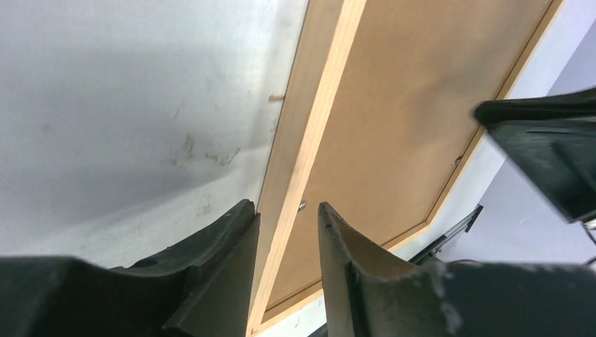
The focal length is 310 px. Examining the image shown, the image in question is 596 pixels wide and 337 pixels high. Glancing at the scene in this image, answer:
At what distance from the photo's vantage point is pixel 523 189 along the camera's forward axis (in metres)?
0.73

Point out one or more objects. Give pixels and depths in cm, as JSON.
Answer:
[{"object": "board", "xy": [407, 119], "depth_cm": 25.3}]

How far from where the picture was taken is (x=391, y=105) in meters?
0.23

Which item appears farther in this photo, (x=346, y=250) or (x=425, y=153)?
(x=425, y=153)

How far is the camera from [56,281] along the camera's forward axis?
3.2 cm

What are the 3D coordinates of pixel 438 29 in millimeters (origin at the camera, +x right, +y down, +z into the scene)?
(101, -102, 214)

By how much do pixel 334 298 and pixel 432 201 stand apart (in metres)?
0.40

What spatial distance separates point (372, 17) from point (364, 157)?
10.4 cm

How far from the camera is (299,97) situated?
6.08 inches

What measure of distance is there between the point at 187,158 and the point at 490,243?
3.000 feet

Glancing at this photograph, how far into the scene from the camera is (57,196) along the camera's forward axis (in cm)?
11.3

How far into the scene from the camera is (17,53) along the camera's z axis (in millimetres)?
86

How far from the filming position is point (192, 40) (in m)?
0.12

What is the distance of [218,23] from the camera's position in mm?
119

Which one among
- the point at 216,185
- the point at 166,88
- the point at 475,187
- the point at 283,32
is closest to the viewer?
the point at 166,88

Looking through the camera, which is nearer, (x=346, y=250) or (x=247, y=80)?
(x=346, y=250)

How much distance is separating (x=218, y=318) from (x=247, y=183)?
103mm

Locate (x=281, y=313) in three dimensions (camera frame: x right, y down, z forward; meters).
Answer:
(-0.013, 0.125, 0.267)
